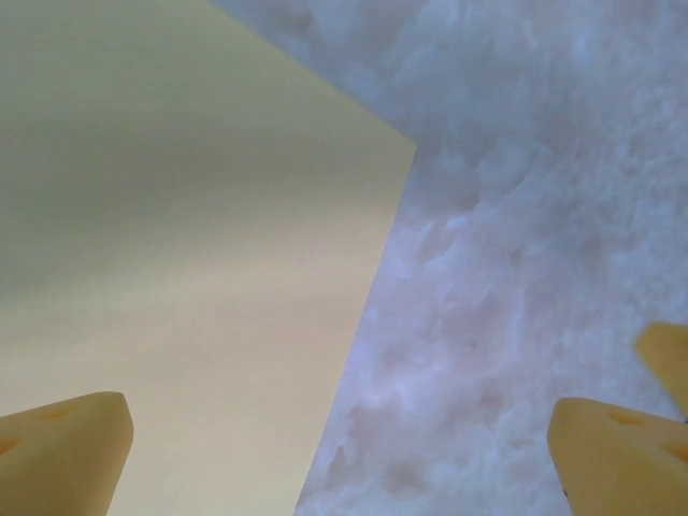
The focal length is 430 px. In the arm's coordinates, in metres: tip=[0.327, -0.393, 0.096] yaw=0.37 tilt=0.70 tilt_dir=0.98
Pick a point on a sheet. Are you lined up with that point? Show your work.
Sheet: at (195, 237)
Going straight down, the gripper lands at: (221, 338)
Offset right in the picture ≈ -0.009 m
Offset up in the picture ≈ 0.039 m
Picture right, in the arm's axes = (cos(yaw), sin(yaw)) = (cos(0.37), sin(0.37)) = (0.932, 0.362)
Picture up, in the arm's axes = (-sin(yaw), cos(yaw)) = (-0.362, 0.932)
Move = offset right * picture right + offset up * picture up = -0.009 * (0.932, 0.362) + 0.039 * (-0.362, 0.932) = (-0.023, 0.033) m
Goal = tip + move = (0.327, -0.393) + (-0.023, 0.033) = (0.304, -0.360) m
Distance to move = sqrt((-0.023)^2 + 0.033^2) = 0.040 m
Lined up (within 0.02 m)? 0.040 >= 0.02, so no
